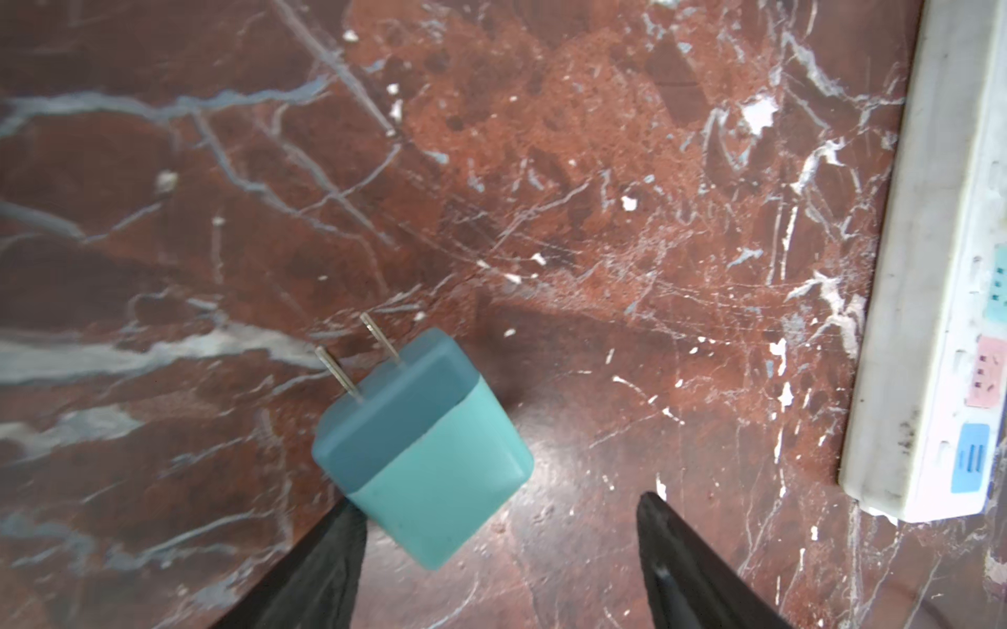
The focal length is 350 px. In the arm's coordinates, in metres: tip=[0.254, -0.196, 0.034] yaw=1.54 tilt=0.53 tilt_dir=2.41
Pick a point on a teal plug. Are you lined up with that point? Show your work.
Teal plug: at (421, 448)
Spot straight below the gripper: (498, 515)
Offset right in the image ≈ -0.020 m
Offset up in the image ≈ 0.020 m
Image right, in the arm's axes = (cos(yaw), sin(yaw)) = (cos(1.54), sin(1.54)) = (0.031, 1.000)
Image up, in the arm's axes = (-sin(yaw), cos(yaw)) = (-1.000, 0.031)
Move = offset right × image right + offset up × image up = -0.020 × (0.031, 1.000) + 0.020 × (-1.000, 0.031) = (-0.021, -0.019) m
Target = tip + move = (0.254, -0.196) + (-0.021, -0.019) = (0.233, -0.215) m
Length of the move = √((-0.021)² + (-0.019)²) = 0.028 m
Lined up (within 0.02 m)? 0.028 ≥ 0.02, so no
